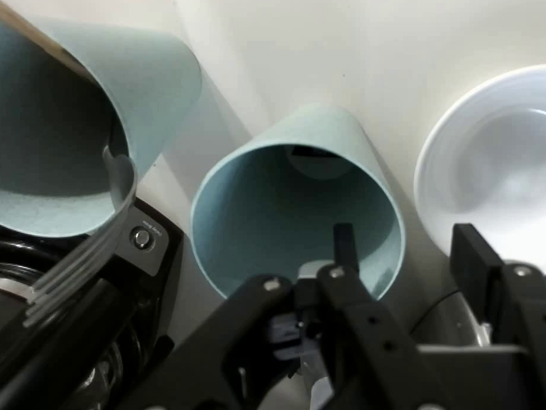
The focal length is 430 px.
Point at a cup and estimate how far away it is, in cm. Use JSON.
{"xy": [32, 120], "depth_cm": 21.6}
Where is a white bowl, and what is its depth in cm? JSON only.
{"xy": [536, 162], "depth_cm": 28.1}
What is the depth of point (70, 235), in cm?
18.6
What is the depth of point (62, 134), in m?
0.23
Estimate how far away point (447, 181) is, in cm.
28.4
